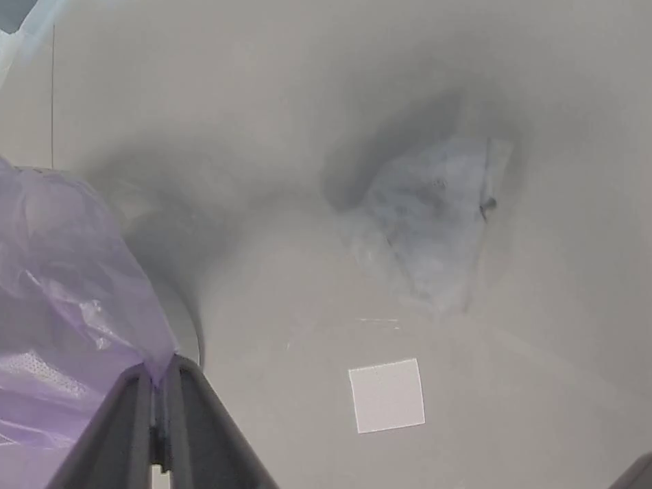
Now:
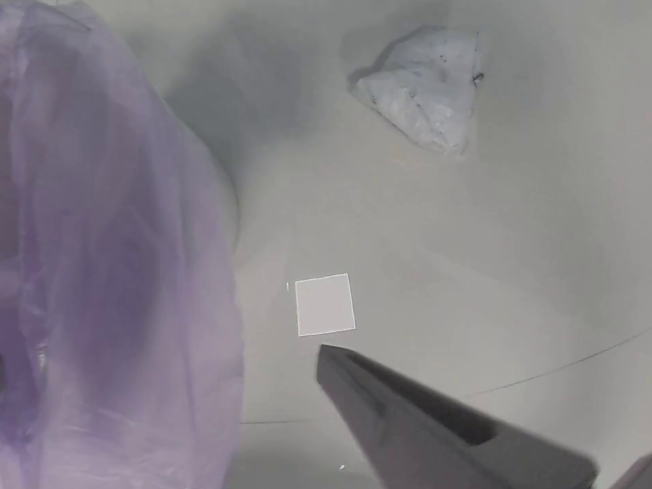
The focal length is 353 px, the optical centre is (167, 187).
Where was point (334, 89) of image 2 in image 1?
[316, 220]
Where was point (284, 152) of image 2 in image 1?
[256, 295]
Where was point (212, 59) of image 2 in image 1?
[185, 186]
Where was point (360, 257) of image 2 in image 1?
[342, 421]
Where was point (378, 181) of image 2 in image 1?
[366, 333]
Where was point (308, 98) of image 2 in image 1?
[284, 232]
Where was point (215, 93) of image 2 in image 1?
[187, 224]
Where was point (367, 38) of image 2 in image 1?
[356, 154]
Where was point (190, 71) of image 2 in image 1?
[164, 199]
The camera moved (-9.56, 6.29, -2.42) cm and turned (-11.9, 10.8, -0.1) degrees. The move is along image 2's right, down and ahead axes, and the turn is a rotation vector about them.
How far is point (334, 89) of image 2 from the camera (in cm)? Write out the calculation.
In image 1: (316, 220)
Lens distortion: too large to triangulate
Depth ≈ 31.9 cm
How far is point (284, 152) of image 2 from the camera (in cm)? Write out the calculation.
In image 1: (256, 295)
Lens distortion: small
Without the rotation = (256, 295) rotated by (11.9, -10.8, 0.1) degrees = (185, 217)
Parallax in x = 185 - 284 = -99 px
Pixels from centre = 185 - 167 = 18 px
Depth = (focal length * move right - pixels from centre * move ahead) / parallax = (353 * (-9.56) - 18 * (-2.42)) / (-99) = (-3374.68 - (-43.56)) / (-99) = -3331.12 / (-99) = 33.6 cm
